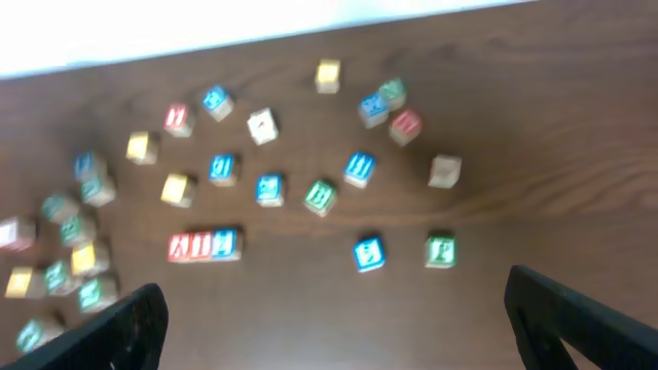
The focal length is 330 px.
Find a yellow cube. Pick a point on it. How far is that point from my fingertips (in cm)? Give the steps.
Where the fingertips would meet: pixel (325, 305), depth ≈ 9.5 cm
Yellow cube: pixel (179, 186), depth ≈ 46.5 cm
Forward = object depth - fingertip depth = 46.5 - 9.5 = 37.0 cm
Right of the fingertips ≈ -20.4 cm
Down from the fingertips ≈ -3.0 cm
Total distance = sqrt(forward^2 + right^2 + down^2) = sqrt(37.0^2 + (-20.4)^2 + (-3.0)^2) = 42.4 cm
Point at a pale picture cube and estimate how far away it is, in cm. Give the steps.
Pixel: (446, 164)
Opposite edges: (443, 187), (447, 156)
Apparent size = sqrt((447 - 443)^2 + (187 - 156)^2) = 31 px
Real size ≈ 4.0 cm
Depth = focal length * real size / apparent size = 330 * 4.0 / 31 = 42.6 cm
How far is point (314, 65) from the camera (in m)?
0.55
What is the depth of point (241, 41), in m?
0.59
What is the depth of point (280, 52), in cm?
56.6
